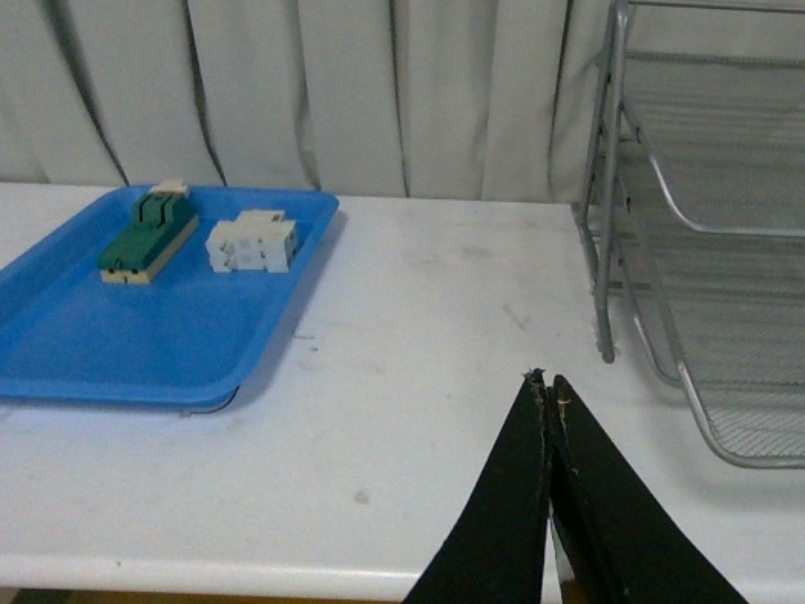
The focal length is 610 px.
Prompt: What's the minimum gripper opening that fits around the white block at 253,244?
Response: About 84 millimetres, judging by the image.

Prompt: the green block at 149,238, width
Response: roughly 57 millimetres

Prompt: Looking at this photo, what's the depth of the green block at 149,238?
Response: Estimated at 590 millimetres.

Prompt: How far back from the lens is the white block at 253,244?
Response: It's about 586 millimetres away.

